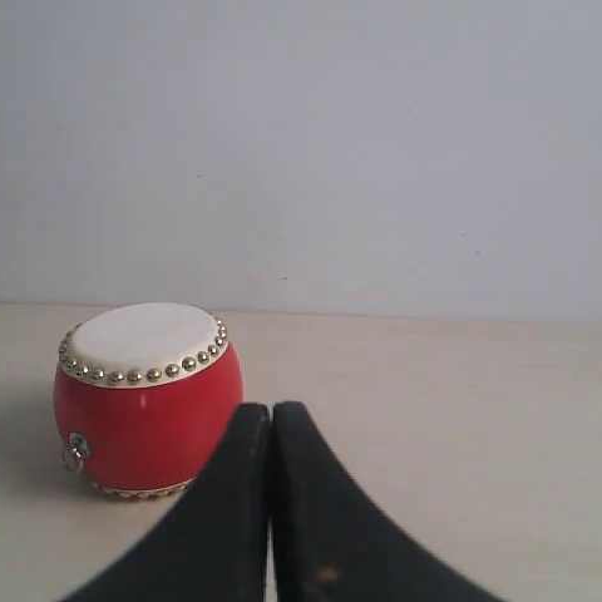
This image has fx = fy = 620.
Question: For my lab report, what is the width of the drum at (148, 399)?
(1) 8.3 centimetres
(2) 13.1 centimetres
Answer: (2)

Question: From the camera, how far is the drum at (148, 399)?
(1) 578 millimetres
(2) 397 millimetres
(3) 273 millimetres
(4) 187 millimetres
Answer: (2)

